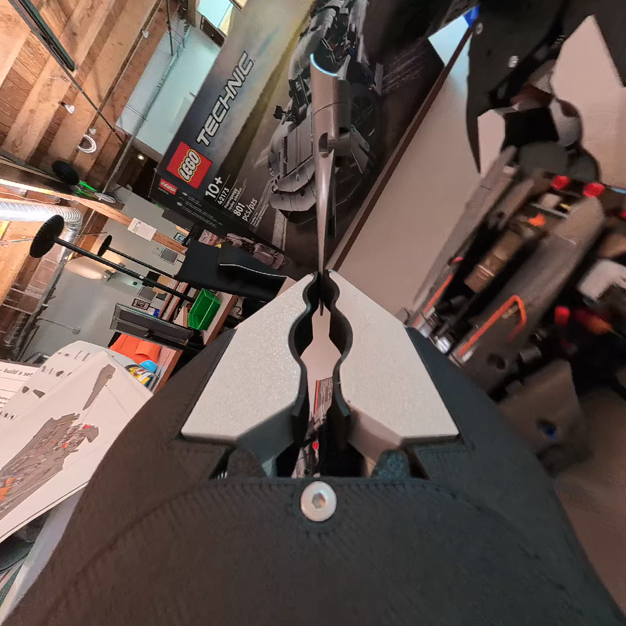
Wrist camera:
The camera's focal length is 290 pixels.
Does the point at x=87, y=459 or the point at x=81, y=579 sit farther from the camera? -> The point at x=87, y=459.
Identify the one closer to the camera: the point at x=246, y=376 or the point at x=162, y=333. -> The point at x=246, y=376.
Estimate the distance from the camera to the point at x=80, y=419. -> 41.0 centimeters.
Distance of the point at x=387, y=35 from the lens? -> 15.2 centimeters.
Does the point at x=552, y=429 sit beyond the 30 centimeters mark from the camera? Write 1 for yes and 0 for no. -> 0
